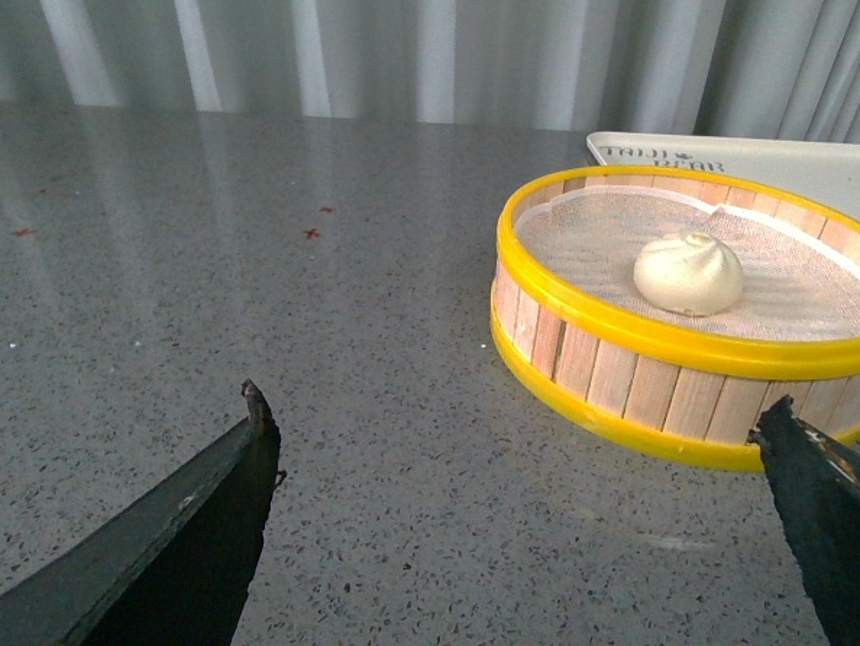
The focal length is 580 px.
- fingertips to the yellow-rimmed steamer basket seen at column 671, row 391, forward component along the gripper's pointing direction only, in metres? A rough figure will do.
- The yellow-rimmed steamer basket seen at column 671, row 391: 0.11 m.
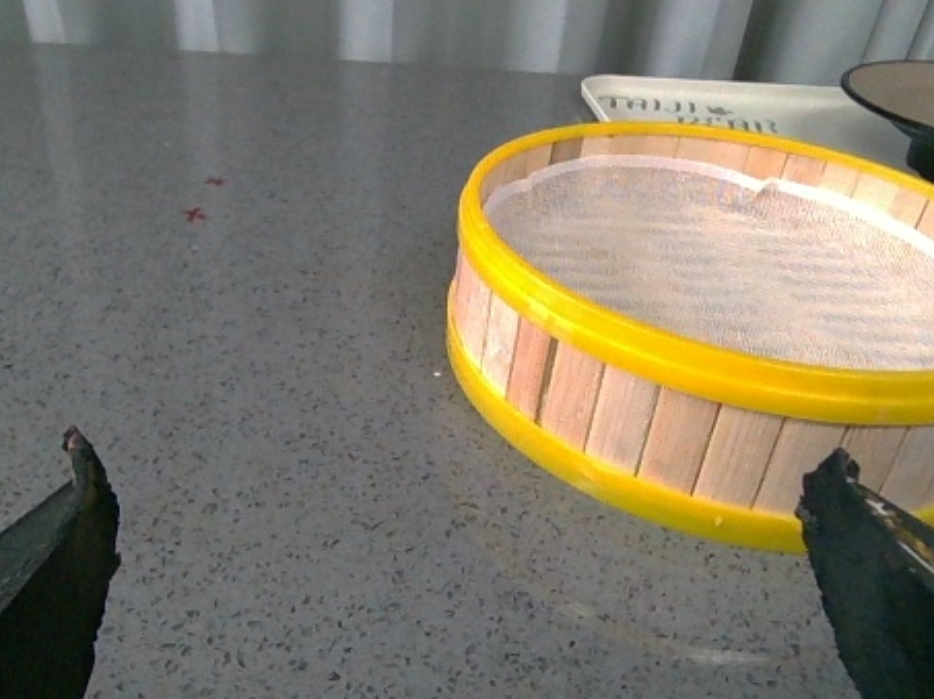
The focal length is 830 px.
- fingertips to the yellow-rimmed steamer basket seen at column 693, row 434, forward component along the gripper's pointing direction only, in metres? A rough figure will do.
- The yellow-rimmed steamer basket seen at column 693, row 434: 0.12 m.
